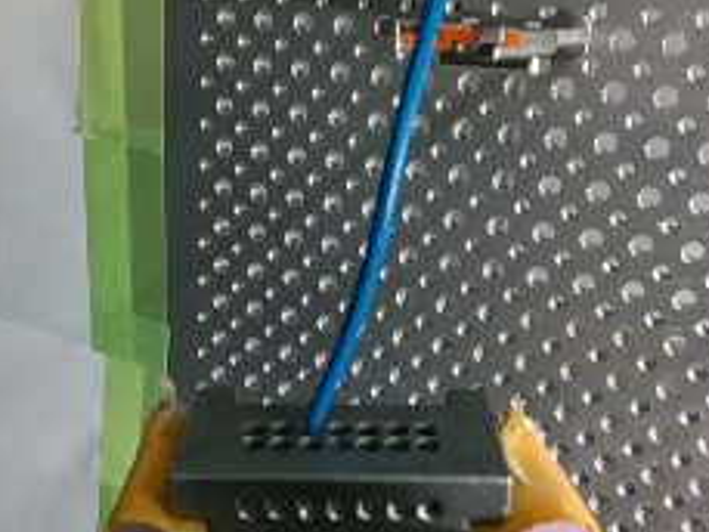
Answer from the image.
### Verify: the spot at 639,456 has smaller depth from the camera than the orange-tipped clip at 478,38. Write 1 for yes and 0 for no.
0

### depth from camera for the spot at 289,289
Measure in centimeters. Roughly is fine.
approximately 46 cm

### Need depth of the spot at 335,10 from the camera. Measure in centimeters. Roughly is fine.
approximately 42 cm

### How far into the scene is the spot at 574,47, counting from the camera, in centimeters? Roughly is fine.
approximately 38 cm

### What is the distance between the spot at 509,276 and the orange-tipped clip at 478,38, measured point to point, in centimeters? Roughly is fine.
approximately 19 cm

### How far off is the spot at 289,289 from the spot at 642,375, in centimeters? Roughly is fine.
approximately 17 cm

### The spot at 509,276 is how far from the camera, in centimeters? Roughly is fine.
approximately 42 cm

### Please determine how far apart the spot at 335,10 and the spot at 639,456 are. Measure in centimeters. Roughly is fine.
approximately 24 cm

